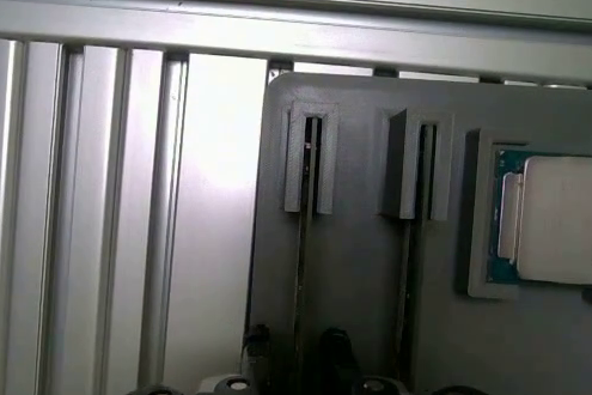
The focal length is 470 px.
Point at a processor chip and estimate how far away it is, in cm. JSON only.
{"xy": [573, 218], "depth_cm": 15.6}
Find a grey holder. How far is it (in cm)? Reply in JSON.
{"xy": [352, 273], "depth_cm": 17.2}
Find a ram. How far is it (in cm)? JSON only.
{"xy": [300, 260], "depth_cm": 16.8}
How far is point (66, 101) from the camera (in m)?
0.183
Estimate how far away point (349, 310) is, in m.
0.172
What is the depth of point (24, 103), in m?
0.182
